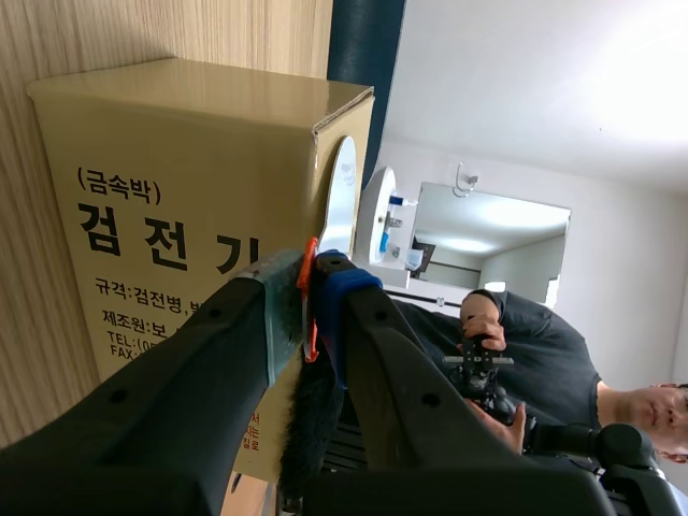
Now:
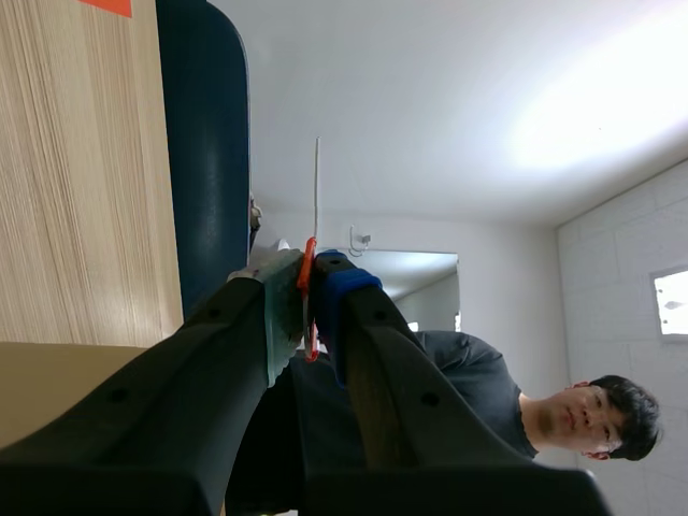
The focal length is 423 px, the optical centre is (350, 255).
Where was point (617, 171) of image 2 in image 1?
out of view
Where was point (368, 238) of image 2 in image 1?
[475, 179]
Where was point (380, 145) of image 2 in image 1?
[511, 75]
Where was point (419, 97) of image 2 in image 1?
[571, 18]
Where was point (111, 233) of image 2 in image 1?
[287, 54]
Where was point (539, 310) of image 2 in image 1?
[651, 286]
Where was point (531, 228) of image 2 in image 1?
[664, 196]
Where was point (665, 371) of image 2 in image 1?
out of view
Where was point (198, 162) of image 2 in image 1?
[355, 23]
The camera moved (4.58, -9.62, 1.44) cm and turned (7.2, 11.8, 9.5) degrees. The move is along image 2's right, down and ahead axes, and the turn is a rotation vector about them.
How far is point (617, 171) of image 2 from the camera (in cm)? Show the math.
In image 1: out of view, so can't triangulate
Estimated depth ≈ 200.9 cm
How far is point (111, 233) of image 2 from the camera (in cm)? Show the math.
In image 1: (287, 54)
Lens distortion: small
With the camera's turn undone = (287, 54) rotated by (-7.2, -11.8, -9.5) degrees = (170, 126)
Parallax in y = 126 − 233 = -107 px
Pixels from centre = 126 − 255 = -129 px
Depth = (focal length × move down − pixels from centre × move ahead) / parallax = (423 × (-9.62) − (-129) × 1.44) / (-107) = (-4069.26 − (-185.76)) / (-107) = -3883.5 / (-107) = 36.3 cm
